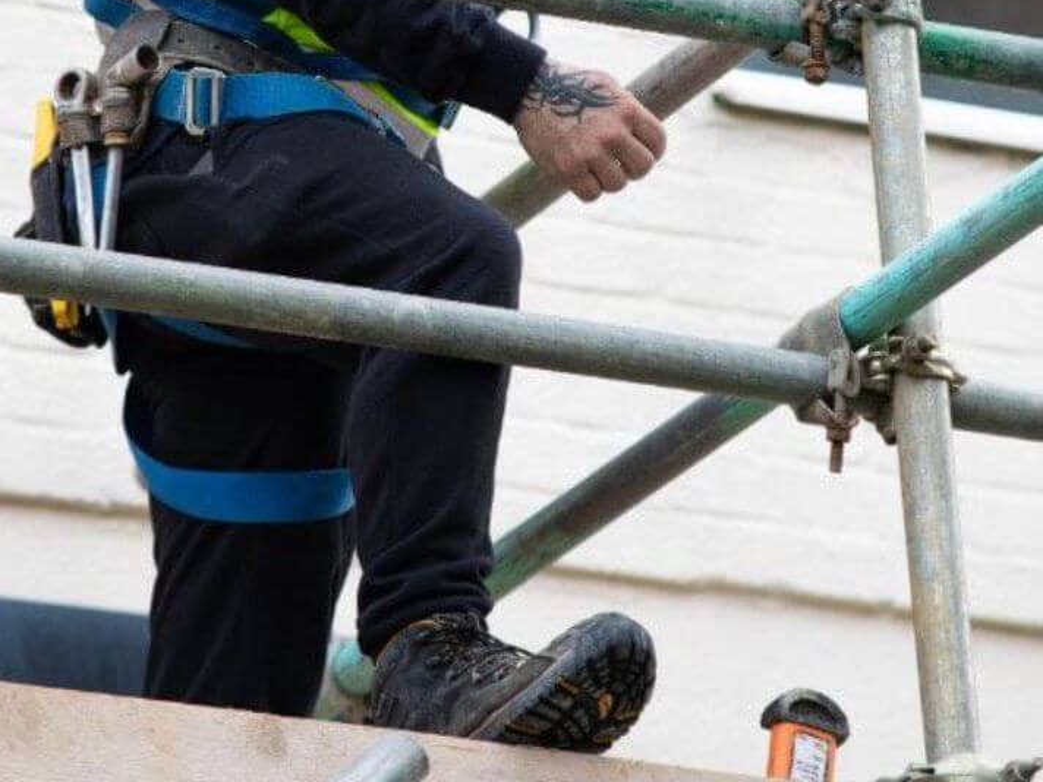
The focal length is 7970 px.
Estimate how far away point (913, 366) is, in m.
9.039
